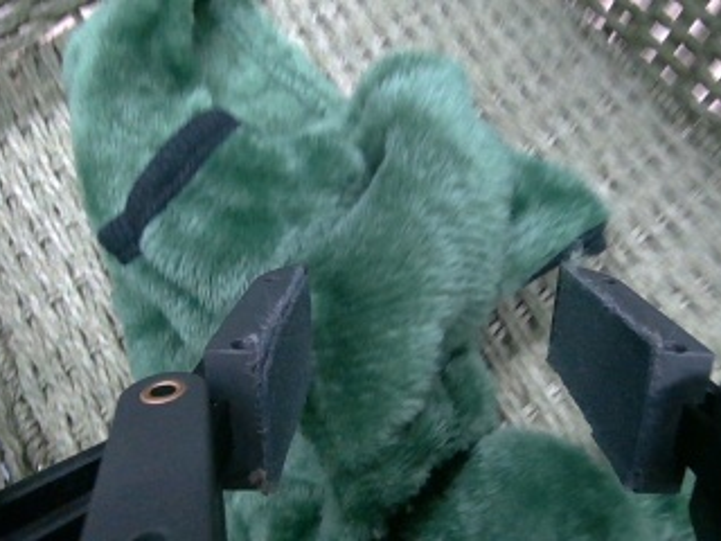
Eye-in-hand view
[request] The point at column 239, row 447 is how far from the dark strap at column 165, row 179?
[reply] 11.2 cm
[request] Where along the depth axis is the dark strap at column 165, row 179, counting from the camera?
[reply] 15.9 cm
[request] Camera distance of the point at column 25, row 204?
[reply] 20.4 cm
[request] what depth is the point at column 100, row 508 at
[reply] 5.1 cm
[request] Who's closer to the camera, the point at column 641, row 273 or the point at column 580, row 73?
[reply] The point at column 641, row 273
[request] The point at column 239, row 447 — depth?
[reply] 7.3 cm
